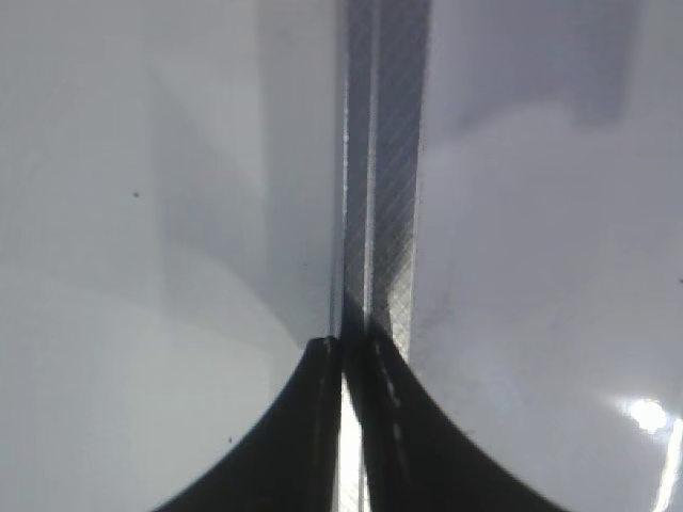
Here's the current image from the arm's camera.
What distance separates the surface at (459, 476) from the camera? Use millimeters.
approximately 68 millimetres
Depth to the surface at (430, 276), please. Use millimeters.
approximately 113 millimetres
Based on this photo, what's the distance between the surface at (421, 314) and the surface at (459, 476)? Use millimeters.
approximately 50 millimetres
I want to know how far the surface at (421, 314) is from the camera. Use millimeters.
approximately 116 millimetres
Between the surface at (28, 366) and the surface at (94, 64), what's closest to the camera?
the surface at (94, 64)
Please tell me the depth of the surface at (526, 146) as seen from the camera. Use millimeters.
approximately 106 millimetres
does the surface at (156, 113) sit further than 40 millimetres away from the lens
Yes or no?
yes
how far apart the surface at (28, 366) and the surface at (94, 64)
Use millimeters.
approximately 68 millimetres
